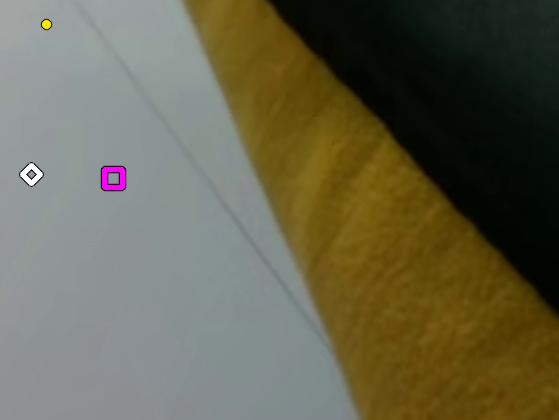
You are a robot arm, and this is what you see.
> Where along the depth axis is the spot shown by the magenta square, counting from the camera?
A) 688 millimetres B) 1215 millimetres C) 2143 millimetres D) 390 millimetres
A
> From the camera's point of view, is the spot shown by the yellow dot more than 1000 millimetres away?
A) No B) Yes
A
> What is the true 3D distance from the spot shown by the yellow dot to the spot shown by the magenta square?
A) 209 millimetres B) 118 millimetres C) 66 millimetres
B
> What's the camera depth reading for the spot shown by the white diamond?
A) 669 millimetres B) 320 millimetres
A
